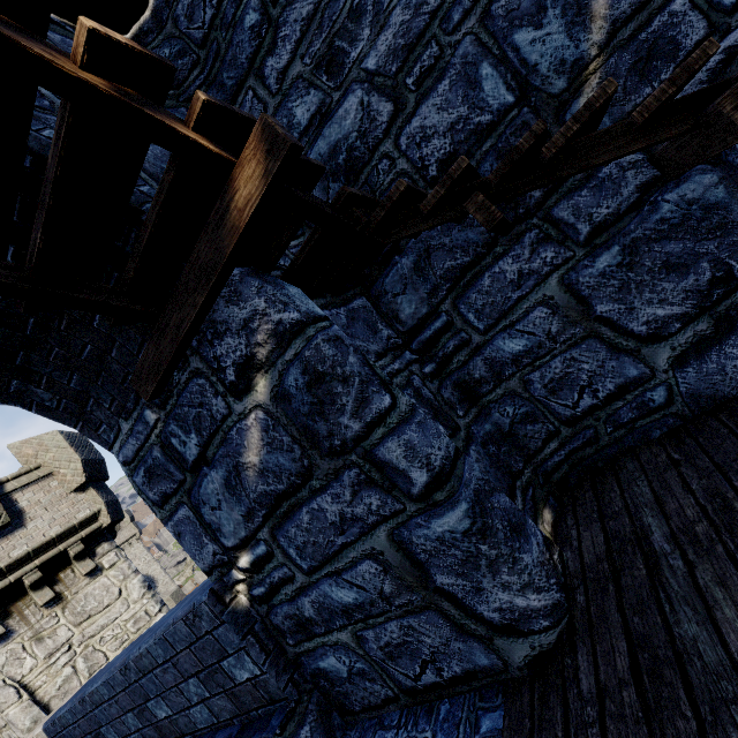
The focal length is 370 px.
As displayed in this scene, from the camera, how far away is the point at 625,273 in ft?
8.70

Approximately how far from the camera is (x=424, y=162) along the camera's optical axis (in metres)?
2.97

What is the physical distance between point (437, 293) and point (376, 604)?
94.5 inches

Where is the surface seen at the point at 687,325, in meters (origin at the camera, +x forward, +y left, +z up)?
(2.59, -2.24, 0.30)

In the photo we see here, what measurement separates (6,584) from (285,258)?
11.6 metres

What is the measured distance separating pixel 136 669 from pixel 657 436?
534cm

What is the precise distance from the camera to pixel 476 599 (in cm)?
202

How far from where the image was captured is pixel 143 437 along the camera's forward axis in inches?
113

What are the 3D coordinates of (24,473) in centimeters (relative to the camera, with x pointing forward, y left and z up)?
(1035, 966, -293)

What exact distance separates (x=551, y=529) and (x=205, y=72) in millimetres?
5112

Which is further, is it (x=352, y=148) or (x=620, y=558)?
(x=352, y=148)

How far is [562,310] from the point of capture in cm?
288

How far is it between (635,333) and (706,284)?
19.5 inches

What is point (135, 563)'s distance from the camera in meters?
47.0

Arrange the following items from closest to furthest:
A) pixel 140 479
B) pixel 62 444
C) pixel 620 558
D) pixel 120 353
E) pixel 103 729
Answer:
pixel 620 558 < pixel 120 353 < pixel 140 479 < pixel 103 729 < pixel 62 444

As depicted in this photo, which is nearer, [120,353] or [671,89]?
[671,89]

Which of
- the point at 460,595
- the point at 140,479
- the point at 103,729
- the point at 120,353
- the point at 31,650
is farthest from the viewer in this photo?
the point at 31,650

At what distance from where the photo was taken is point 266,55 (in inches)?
128

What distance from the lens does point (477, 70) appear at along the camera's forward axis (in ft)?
8.73

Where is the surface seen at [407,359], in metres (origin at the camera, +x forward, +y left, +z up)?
(3.17, -0.33, 0.08)

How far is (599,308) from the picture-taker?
278cm

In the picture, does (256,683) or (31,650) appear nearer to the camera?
(256,683)

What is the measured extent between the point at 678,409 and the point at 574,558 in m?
1.37
